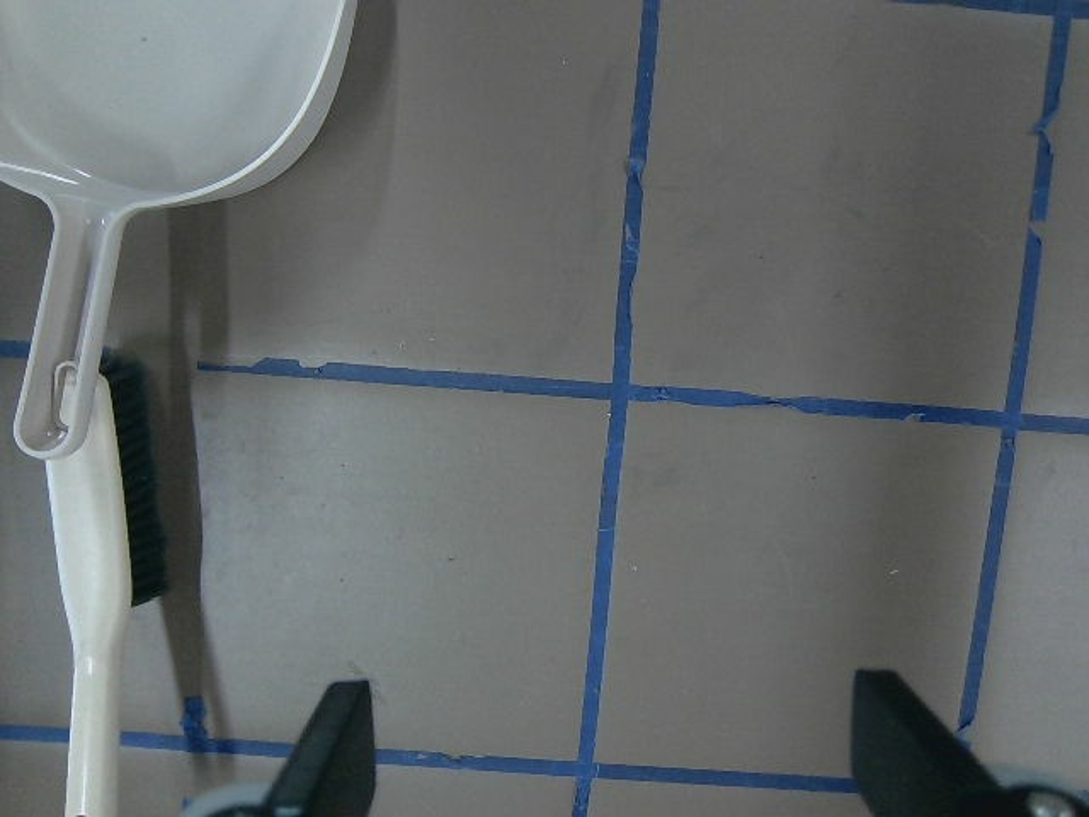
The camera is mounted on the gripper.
Input: How long is it, the handle at pixel [74, 307]?
A: 128 millimetres
B: 70 millimetres
Output: A
Input: Looking at this photo, what's the depth of the handle at pixel [74, 307]?
A: 111 millimetres
B: 208 millimetres
C: 388 millimetres
Output: C
